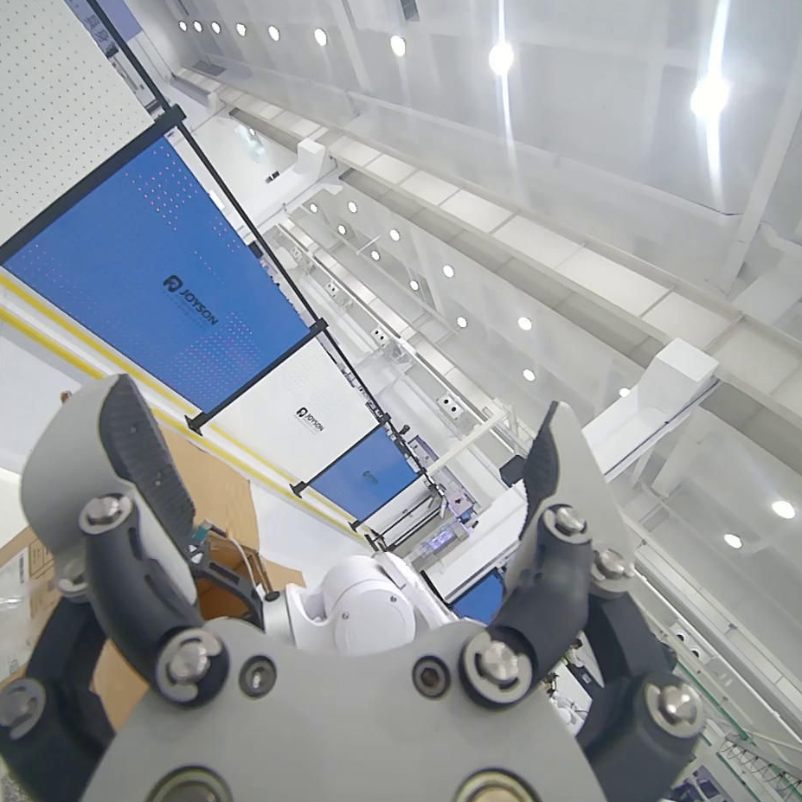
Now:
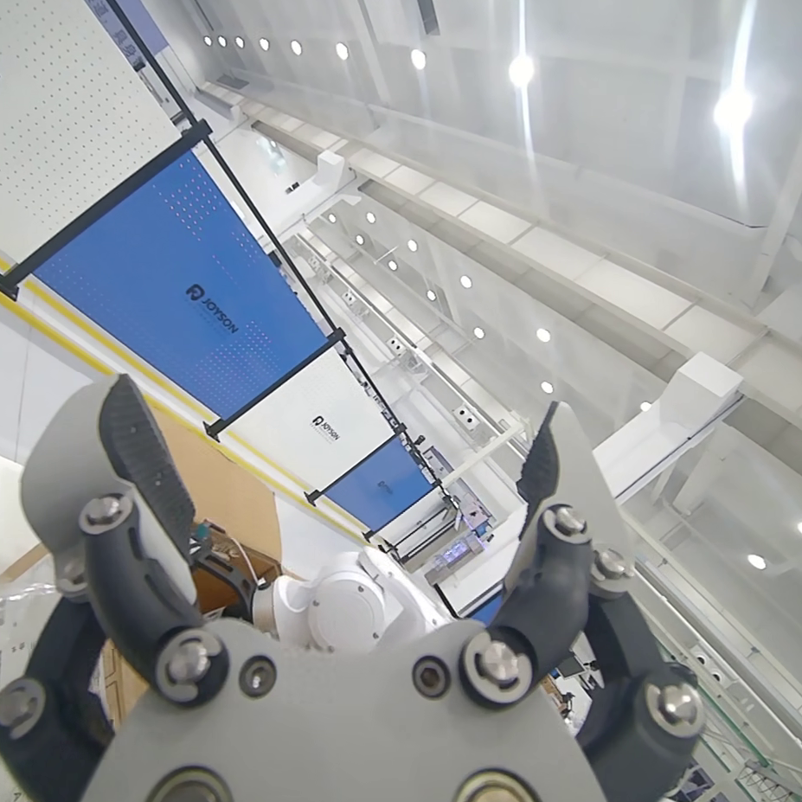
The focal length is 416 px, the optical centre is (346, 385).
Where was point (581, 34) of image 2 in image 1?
[560, 21]
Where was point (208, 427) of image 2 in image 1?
[190, 421]
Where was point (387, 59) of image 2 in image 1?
[366, 45]
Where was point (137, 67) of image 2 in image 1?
[109, 54]
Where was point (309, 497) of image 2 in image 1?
[294, 488]
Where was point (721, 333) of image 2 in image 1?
[698, 319]
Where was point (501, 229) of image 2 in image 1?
[482, 218]
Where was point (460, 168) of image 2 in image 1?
[441, 156]
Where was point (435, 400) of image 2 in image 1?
[419, 389]
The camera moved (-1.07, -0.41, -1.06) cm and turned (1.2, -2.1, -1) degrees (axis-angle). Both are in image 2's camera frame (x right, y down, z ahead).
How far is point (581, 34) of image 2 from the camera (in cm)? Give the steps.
In image 1: (560, 21)
Lens distortion: too large to triangulate
Estimated depth ≈ 624.1 cm
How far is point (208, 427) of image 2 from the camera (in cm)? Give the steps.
In image 1: (190, 421)
Lens distortion: small
Corrected for the turn = (190, 421) rotated by (-1.2, 2.1, 1) degrees = (206, 427)
Disparity in x = 206 - 208 = -2 px, too small to triangulate
Estimated depth ≈ 282.0 cm
